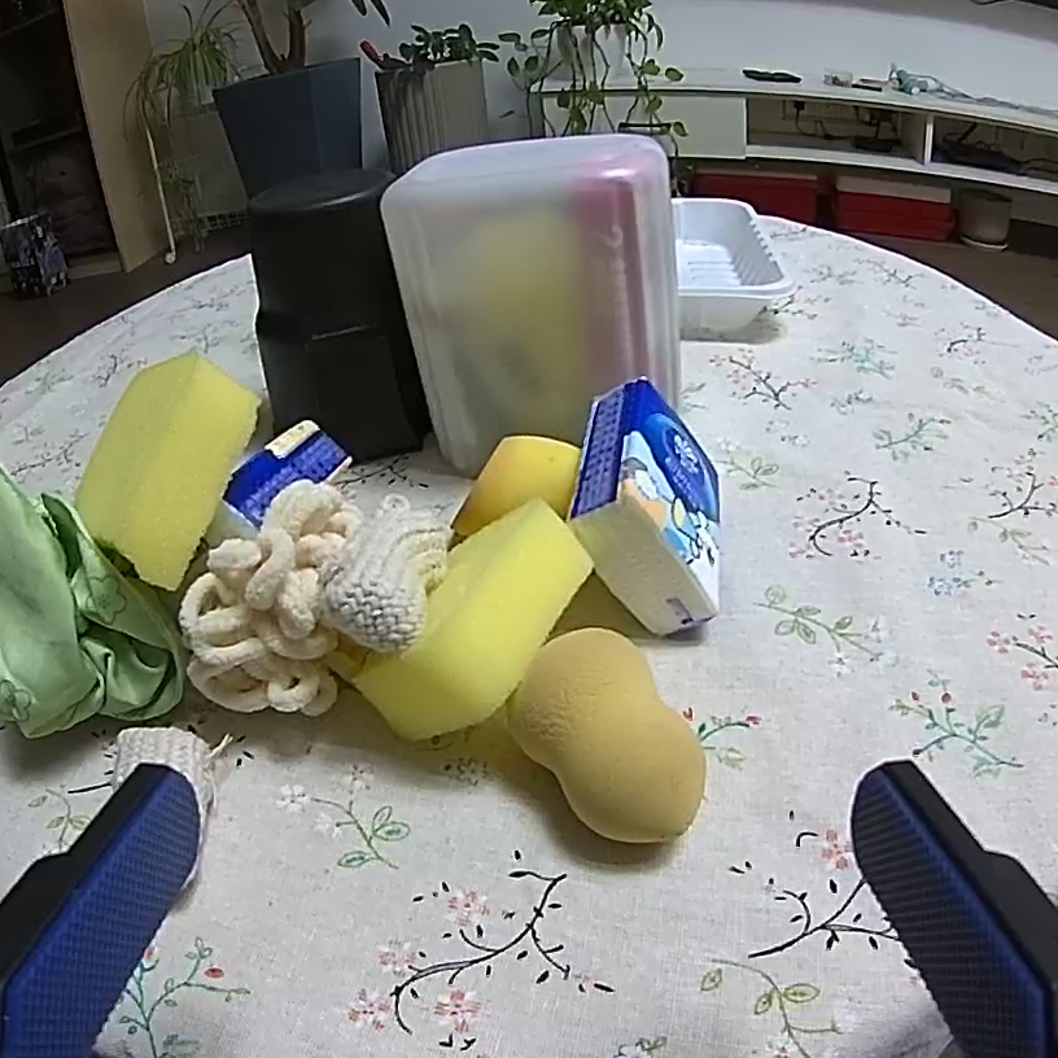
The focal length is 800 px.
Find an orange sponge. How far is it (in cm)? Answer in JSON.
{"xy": [611, 731], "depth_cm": 18.1}
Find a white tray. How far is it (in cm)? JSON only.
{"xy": [726, 265], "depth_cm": 49.9}
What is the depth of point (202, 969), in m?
0.162
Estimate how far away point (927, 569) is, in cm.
25.7
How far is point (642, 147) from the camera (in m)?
0.271
